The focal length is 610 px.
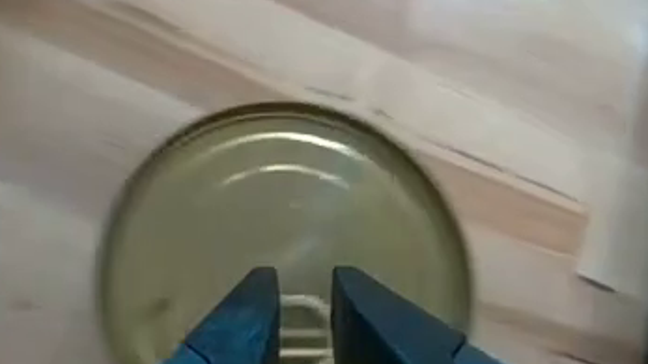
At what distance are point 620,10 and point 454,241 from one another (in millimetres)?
133

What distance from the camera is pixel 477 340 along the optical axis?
0.180m

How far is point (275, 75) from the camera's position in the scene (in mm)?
191

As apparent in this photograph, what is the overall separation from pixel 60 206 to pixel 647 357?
177 mm

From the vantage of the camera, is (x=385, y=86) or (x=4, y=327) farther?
(x=385, y=86)

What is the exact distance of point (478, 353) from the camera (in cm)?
7.4

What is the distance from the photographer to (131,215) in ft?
0.443

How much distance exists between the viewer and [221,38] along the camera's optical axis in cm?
19.1

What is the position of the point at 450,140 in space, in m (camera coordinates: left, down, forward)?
(-0.039, -0.013, 0.198)

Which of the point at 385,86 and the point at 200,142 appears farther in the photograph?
the point at 385,86

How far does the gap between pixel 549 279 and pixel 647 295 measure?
3.2cm

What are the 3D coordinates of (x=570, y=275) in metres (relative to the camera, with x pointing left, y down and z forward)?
(-0.074, 0.028, 0.194)

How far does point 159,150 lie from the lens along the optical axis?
0.141 m

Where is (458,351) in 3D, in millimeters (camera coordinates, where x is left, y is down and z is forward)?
(-16, 20, 74)

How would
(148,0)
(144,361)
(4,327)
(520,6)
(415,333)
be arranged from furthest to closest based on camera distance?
(520,6) > (148,0) > (4,327) > (144,361) > (415,333)

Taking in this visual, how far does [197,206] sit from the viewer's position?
141mm

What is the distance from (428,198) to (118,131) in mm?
90

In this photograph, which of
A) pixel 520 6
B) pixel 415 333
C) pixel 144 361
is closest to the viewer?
pixel 415 333

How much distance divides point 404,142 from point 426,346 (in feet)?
0.404

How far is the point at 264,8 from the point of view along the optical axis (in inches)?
7.78

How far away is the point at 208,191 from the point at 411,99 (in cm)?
8.4

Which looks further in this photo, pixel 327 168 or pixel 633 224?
pixel 633 224

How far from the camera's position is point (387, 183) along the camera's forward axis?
15.4 centimetres
